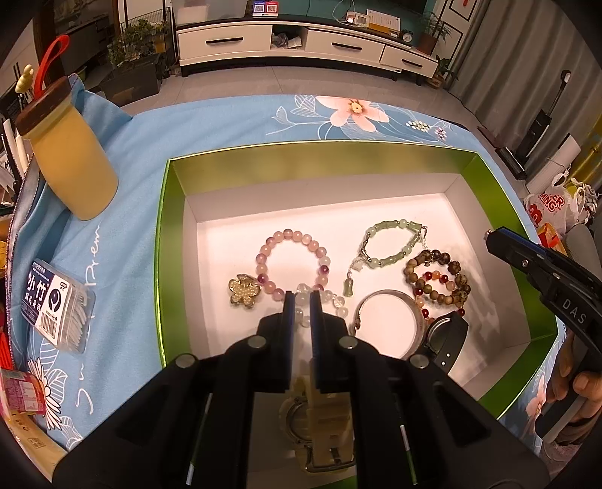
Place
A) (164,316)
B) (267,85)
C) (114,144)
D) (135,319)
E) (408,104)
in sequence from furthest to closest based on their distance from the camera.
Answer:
(408,104) → (267,85) → (114,144) → (135,319) → (164,316)

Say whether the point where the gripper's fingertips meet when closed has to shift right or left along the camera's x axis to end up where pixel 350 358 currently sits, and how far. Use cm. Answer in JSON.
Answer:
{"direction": "right", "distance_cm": 1.7}

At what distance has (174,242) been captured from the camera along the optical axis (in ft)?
0.365

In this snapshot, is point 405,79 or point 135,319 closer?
point 135,319

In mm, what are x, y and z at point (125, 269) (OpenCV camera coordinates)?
(-142, 25, 147)

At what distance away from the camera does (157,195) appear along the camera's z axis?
18.3 cm

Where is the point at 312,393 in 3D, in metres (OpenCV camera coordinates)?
(0.005, 0.069, 0.086)

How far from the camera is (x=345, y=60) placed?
1295mm

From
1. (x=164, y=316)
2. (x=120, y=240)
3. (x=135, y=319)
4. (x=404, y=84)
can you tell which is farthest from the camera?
(x=404, y=84)

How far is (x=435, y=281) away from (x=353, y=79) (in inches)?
66.60

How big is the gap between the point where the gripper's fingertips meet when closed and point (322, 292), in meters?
0.036

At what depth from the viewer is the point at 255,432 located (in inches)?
4.33

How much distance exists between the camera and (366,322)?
0.157 m

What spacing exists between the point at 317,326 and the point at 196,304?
0.086 m

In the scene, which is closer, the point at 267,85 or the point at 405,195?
the point at 405,195

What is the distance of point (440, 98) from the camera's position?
1591 mm

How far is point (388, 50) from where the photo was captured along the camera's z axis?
1.223 meters

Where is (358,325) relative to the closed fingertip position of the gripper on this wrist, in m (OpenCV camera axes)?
(0.041, 0.026, 0.021)

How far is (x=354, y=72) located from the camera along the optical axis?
1.438 meters

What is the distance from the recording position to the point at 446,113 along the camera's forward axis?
143.7 centimetres

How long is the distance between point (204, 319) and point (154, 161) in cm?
17.5

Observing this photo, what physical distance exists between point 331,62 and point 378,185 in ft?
5.582

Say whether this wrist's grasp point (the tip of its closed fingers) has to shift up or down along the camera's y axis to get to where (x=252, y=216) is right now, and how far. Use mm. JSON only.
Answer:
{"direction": "up", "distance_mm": 53}

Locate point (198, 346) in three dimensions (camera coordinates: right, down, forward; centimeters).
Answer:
(-5.9, 6.2, 11.3)

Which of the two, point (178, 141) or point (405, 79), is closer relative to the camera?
point (178, 141)

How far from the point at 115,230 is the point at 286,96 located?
272mm

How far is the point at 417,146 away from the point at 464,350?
7.18 inches
